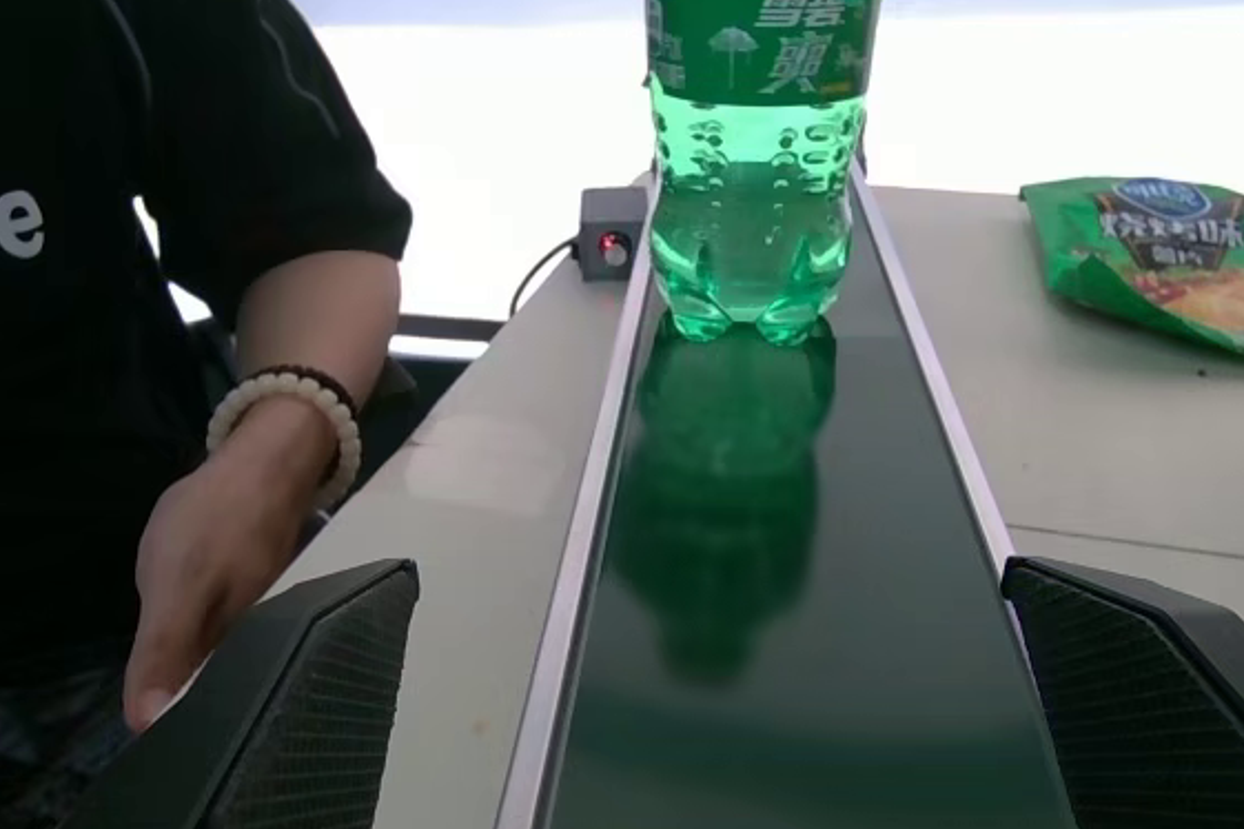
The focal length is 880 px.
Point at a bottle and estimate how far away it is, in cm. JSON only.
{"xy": [757, 49], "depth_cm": 21.3}
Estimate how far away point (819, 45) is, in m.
0.211
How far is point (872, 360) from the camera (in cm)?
26.6
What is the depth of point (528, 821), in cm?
13.6
